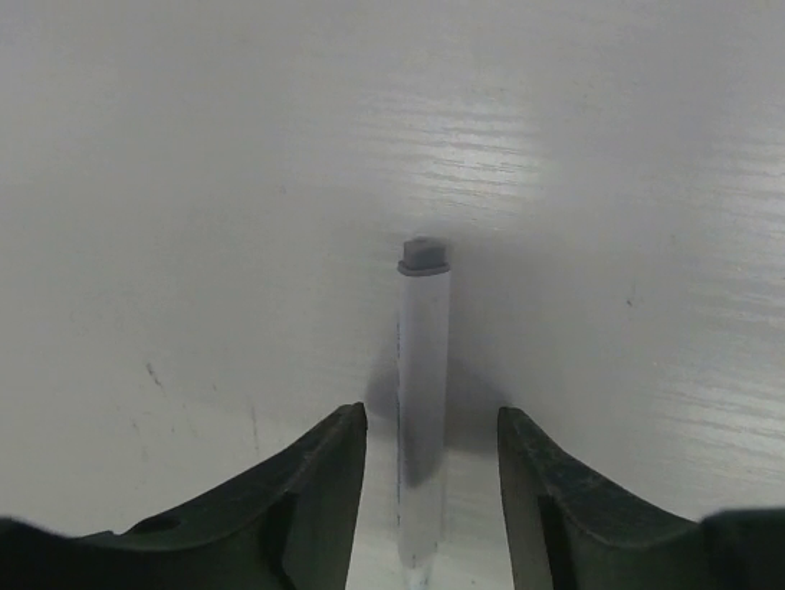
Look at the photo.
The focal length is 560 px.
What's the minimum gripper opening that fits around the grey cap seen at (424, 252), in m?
~0.011m.
